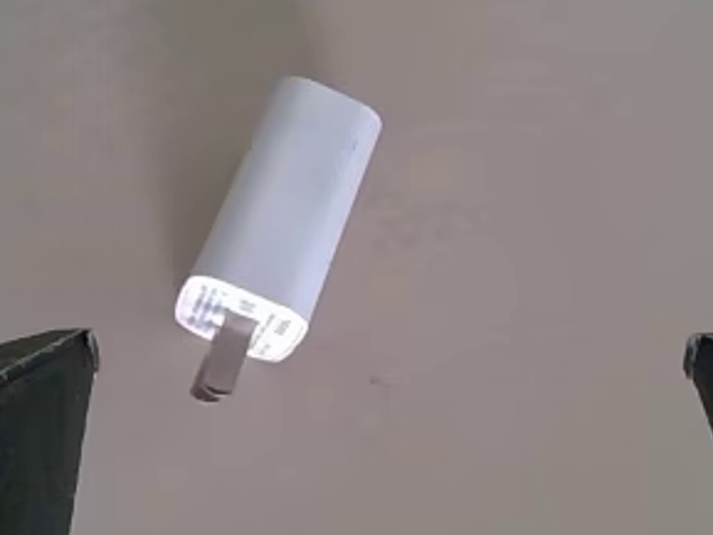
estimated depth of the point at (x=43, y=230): 8 inches
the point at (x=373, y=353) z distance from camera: 8 inches
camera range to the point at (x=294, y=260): 7 inches
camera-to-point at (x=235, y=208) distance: 7 inches
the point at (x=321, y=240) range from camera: 7 inches
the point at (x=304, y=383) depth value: 8 inches
